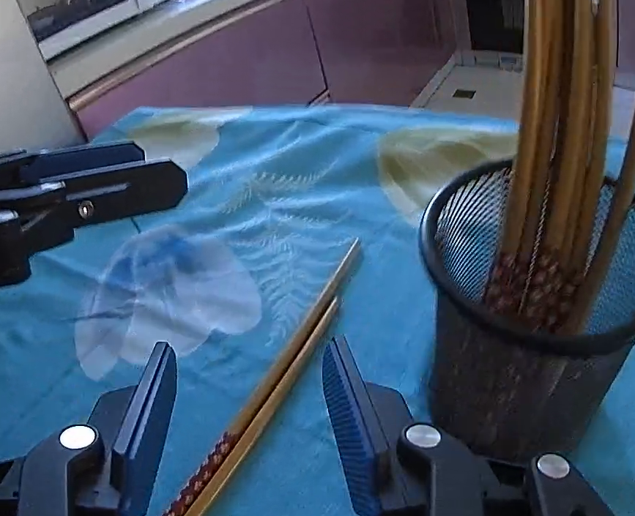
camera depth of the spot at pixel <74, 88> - 62.0 centimetres
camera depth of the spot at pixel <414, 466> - 7.6 centimetres
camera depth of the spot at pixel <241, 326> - 25.9 centimetres
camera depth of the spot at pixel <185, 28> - 77.4 centimetres
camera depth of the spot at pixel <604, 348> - 9.9 centimetres
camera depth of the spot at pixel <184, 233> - 33.5 centimetres
